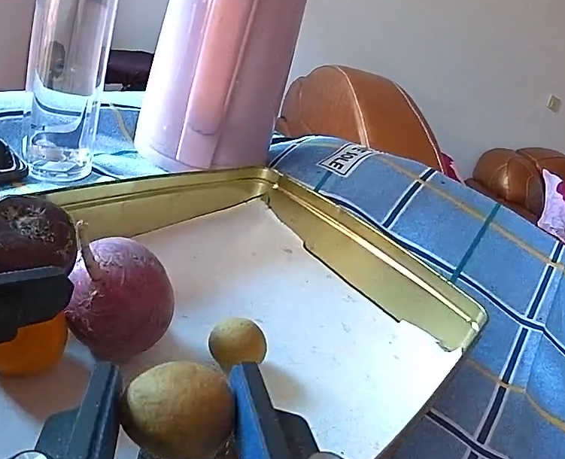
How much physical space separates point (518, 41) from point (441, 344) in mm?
2705

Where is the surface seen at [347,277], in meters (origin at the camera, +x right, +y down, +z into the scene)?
(0.046, 0.032, 0.320)

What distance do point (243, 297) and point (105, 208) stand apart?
9.5 cm

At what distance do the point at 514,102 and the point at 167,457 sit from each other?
9.556ft

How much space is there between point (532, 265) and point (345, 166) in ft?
0.68

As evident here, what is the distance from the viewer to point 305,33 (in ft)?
7.56

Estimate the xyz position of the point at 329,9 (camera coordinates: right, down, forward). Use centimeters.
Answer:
(30.1, -115.0, 224.8)

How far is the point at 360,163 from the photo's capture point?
1.501ft

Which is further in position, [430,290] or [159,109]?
[159,109]

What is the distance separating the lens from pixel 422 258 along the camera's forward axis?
38.4 cm

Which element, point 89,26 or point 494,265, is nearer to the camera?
point 89,26

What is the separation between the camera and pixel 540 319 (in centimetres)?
34.3

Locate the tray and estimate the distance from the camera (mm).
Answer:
(378, 258), 303 mm

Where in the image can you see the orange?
[24,348]

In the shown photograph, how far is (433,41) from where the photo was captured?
233.0 centimetres

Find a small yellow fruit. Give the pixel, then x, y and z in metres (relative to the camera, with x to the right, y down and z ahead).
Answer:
(238, 342), at (-0.019, 0.052, 0.207)

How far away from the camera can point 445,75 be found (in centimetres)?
241.6

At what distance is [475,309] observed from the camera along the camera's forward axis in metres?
0.26

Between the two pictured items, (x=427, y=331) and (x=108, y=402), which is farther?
(x=427, y=331)

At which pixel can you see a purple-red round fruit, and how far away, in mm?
(119,297), 171 mm

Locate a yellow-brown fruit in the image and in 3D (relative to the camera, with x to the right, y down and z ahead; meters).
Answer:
[178, 408], at (-0.022, 0.041, 0.097)

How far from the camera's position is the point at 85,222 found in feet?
0.80
